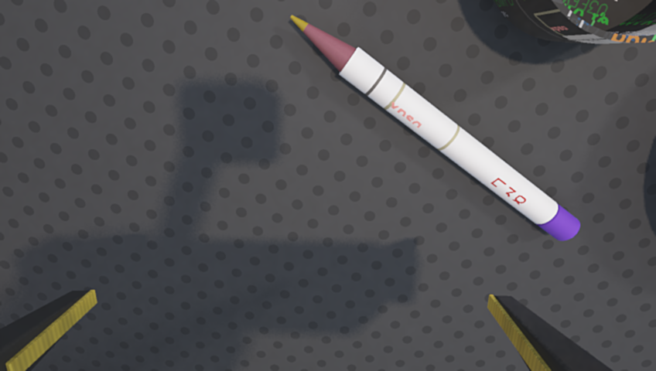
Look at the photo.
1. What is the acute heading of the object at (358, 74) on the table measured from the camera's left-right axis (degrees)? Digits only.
36
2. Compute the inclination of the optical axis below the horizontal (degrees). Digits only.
69
